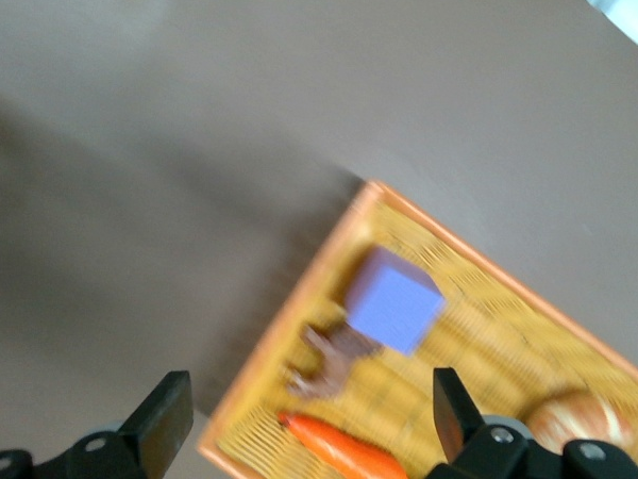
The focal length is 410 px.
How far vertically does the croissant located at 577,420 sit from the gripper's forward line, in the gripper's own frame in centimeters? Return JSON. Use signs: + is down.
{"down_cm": 15.2}
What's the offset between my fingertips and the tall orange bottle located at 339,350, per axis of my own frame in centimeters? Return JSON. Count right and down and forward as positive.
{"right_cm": null, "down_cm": null, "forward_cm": null}
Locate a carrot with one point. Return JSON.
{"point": [338, 447]}
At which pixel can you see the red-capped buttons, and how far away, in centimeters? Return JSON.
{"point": null, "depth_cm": null}
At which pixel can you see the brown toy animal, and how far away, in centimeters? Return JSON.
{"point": [334, 357], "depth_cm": 37.9}
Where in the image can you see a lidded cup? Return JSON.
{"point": null}
